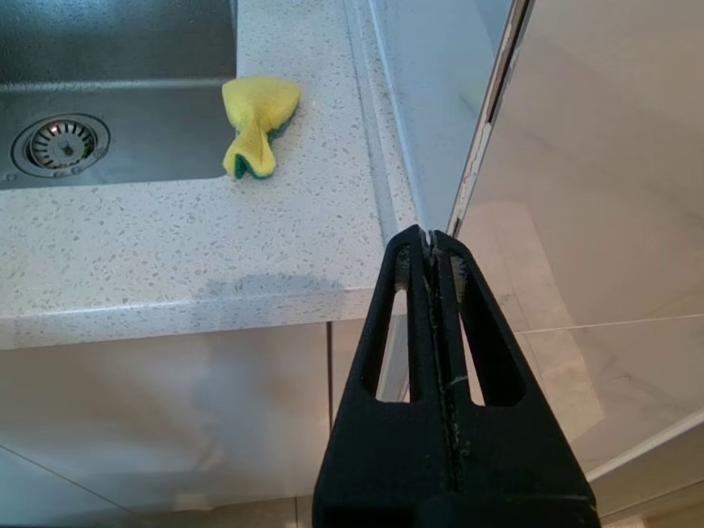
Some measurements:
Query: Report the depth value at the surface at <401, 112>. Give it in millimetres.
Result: 322 mm
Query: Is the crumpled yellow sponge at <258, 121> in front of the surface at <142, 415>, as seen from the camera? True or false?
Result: True
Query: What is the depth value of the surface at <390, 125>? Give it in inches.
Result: 13.3 in
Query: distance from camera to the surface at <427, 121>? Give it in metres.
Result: 0.252 m
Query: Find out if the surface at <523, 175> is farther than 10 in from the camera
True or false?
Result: False
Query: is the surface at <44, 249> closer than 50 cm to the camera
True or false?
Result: True
